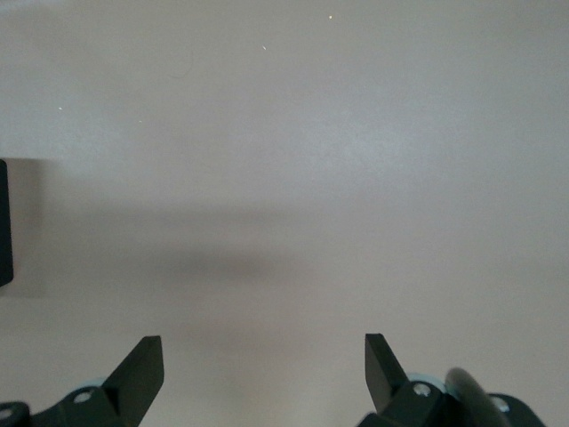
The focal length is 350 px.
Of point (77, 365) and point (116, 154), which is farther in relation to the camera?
point (77, 365)

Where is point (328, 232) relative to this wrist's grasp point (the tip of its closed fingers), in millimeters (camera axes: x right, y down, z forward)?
(81, -30, 419)

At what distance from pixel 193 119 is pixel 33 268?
40.0 cm

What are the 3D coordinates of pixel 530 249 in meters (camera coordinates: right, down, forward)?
(0.407, 0.058, 0.570)

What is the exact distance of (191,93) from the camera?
564 mm

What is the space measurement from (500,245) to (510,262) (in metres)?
0.036

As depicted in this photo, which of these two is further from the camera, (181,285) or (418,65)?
(181,285)

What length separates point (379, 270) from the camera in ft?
1.927

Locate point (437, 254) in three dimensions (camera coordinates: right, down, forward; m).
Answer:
(0.255, 0.068, 0.579)

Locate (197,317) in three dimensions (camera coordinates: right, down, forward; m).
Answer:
(-0.159, 0.183, 0.614)

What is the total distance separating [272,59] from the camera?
550mm

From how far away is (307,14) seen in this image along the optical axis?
538mm

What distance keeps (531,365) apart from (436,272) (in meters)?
0.238

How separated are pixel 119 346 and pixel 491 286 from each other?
67.0 cm

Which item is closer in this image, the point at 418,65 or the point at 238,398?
the point at 418,65

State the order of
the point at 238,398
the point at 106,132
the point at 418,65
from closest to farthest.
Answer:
the point at 418,65 < the point at 106,132 < the point at 238,398

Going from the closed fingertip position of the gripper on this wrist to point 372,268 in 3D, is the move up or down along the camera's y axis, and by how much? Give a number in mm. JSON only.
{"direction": "down", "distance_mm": 31}

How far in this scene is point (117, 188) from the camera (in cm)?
59.1

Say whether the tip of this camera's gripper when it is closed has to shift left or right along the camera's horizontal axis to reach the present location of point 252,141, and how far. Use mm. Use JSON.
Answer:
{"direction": "left", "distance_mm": 47}

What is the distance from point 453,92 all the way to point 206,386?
0.665 meters

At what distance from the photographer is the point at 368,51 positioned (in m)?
0.542

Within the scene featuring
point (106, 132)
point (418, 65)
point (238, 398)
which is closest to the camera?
point (418, 65)

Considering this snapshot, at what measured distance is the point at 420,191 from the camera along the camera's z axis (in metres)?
0.567

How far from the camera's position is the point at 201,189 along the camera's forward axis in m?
0.584

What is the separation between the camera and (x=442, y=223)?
0.572 m

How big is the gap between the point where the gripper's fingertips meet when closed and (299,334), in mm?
472

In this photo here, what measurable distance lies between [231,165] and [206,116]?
0.299ft
